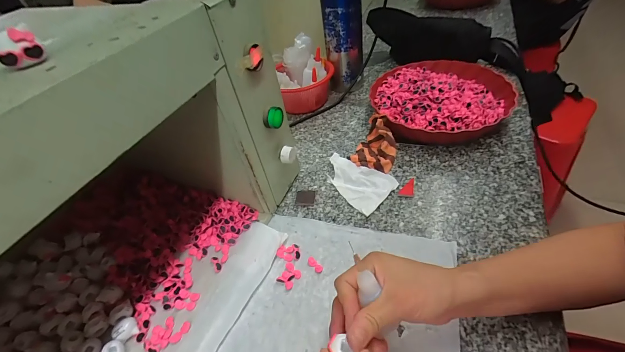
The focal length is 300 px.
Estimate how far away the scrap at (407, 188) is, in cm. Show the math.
Endpoints: (411, 177), (411, 197)
Real size ≈ 3.0 cm
Size in pixels = 197 − 177 = 20 px
Distance = focal length × real size ÷ size in pixels = 300 × 3.0 ÷ 20 = 45.0 cm
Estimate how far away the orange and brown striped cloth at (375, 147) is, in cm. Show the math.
Endpoints: (384, 115), (357, 165)
Real size ≈ 9.7 cm
Size in pixels = √((384 − 357)² + (165 − 115)²) = 57 px
Distance = focal length × real size ÷ size in pixels = 300 × 9.7 ÷ 57 = 51.1 cm
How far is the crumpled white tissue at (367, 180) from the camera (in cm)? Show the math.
Endpoints: (330, 157), (387, 196)
Real size ≈ 11.2 cm
Size in pixels = √((387 − 330)² + (196 − 157)²) = 69 px
Distance = focal length × real size ÷ size in pixels = 300 × 11.2 ÷ 69 = 48.7 cm
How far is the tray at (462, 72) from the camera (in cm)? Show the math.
Endpoints: (369, 99), (517, 99)
Real size ≈ 28.1 cm
Size in pixels = 517 − 369 = 148 px
Distance = focal length × real size ÷ size in pixels = 300 × 28.1 ÷ 148 = 57.0 cm
